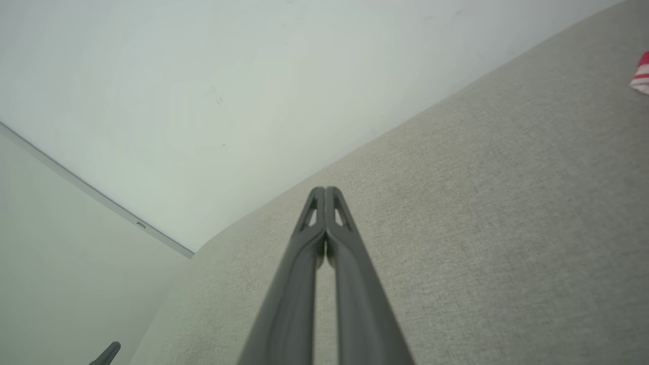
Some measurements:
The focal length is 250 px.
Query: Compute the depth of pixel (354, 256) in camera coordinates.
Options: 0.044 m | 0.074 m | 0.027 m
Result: 0.074 m
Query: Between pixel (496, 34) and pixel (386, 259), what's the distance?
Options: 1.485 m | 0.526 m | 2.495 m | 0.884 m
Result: 0.526 m
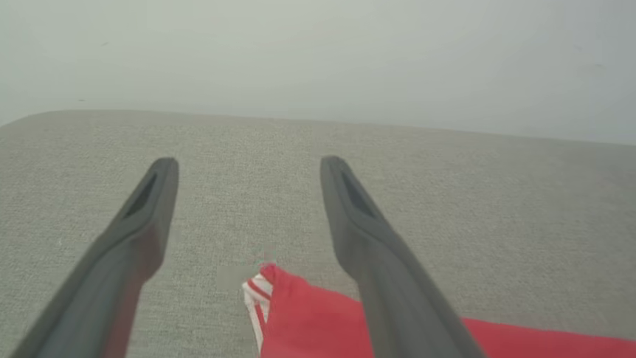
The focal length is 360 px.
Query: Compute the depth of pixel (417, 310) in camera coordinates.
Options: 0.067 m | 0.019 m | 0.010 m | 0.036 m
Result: 0.067 m
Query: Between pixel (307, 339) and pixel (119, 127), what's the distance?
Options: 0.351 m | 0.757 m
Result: 0.351 m
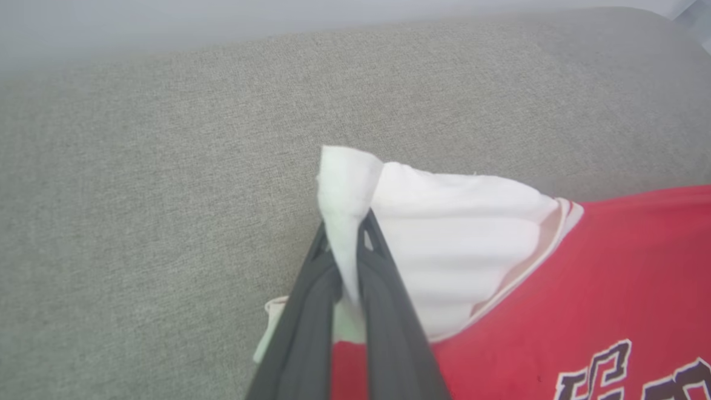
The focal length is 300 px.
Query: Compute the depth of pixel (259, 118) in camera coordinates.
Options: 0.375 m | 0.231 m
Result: 0.231 m
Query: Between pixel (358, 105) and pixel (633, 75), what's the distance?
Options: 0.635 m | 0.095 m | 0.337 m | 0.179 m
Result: 0.337 m
